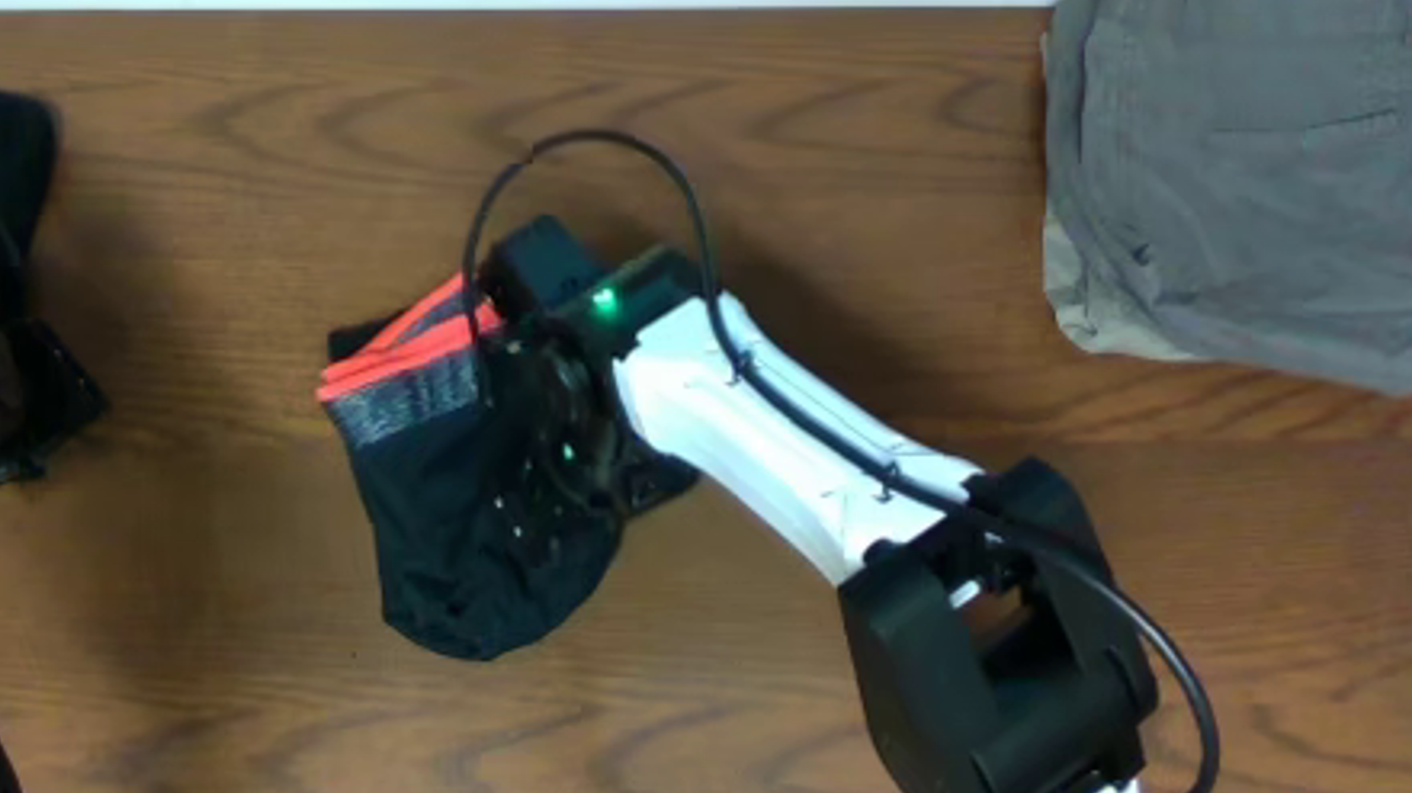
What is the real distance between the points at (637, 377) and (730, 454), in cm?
5.8
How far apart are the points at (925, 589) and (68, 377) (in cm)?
52.3
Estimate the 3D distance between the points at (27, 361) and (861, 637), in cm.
51.7
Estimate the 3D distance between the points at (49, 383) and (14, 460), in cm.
4.8
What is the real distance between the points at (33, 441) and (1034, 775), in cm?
56.4
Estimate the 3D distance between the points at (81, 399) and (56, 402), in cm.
1.4
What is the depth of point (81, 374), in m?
0.85
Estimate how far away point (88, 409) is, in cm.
83.2
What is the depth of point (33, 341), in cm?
82.8
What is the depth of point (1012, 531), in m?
0.56
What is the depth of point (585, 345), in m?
0.67
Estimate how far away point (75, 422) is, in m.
0.83
